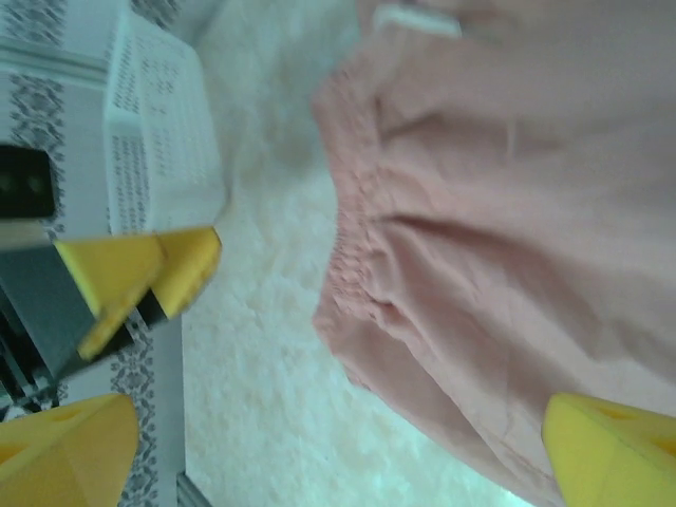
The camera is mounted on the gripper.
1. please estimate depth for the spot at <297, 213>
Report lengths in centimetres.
About 40.5 cm
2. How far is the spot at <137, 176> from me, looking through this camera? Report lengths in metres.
About 0.696 m
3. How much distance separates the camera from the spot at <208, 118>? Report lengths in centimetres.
About 57.6 cm
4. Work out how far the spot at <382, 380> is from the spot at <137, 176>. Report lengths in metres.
About 0.604 m
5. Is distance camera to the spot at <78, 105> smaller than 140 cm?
Yes
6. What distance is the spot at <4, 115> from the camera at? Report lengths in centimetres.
About 64.7 cm
